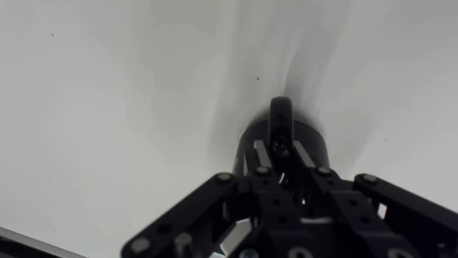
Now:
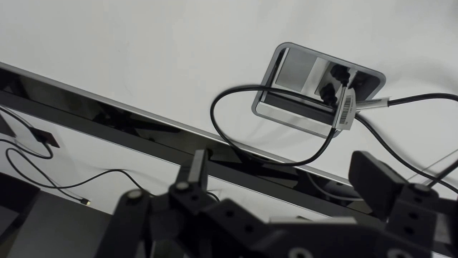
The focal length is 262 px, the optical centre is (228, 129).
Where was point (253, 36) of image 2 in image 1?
[194, 174]
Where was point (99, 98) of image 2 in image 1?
[22, 238]
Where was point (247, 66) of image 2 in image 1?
hidden
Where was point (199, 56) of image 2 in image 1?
[135, 195]
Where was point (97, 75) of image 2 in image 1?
[19, 212]
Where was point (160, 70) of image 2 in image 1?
[91, 208]
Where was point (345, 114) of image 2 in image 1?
out of view
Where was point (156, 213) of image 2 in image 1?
on the gripper
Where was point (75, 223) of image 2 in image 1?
out of view
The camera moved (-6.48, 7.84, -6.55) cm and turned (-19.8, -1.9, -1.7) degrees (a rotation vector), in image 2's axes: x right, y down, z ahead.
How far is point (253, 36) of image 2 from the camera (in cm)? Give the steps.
In image 1: (194, 174)
Lens distortion: small
Without the rotation = (194, 174) rotated by (19.8, 1.9, 1.7) degrees = (203, 82)
Parallax in x = 203 − 253 = -50 px
Pixels from centre = 203 − 228 = -25 px
Depth = (focal length × move right − pixels from centre × move ahead) / parallax = (262 × (-6.48) − (-25) × (-6.55)) / (-50) = (-1697.76 − 163.75) / (-50) = -1861.51 / (-50) = 37.2 cm
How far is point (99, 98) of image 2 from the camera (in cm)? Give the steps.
In image 1: (22, 238)
Lens distortion: small
Without the rotation = (22, 238) rotated by (19.8, 1.9, 1.7) degrees = (48, 135)
Parallax in x = 48 − 99 = -51 px
Pixels from centre = 48 − 228 = -180 px
Depth = (focal length × move right − pixels from centre × move ahead) / parallax = (262 × (-6.48) − (-180) × (-6.55)) / (-51) = (-1697.76 − 1179) / (-51) = -2876.76 / (-51) = 56.4 cm
